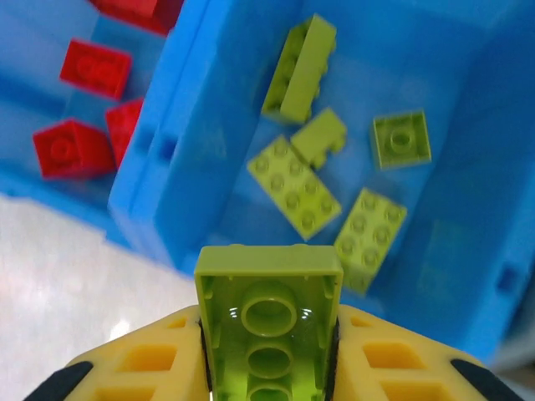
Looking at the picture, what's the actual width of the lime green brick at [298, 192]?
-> 0.032m
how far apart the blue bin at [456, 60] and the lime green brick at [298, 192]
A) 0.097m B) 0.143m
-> B
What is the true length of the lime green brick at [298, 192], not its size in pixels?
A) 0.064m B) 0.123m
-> A
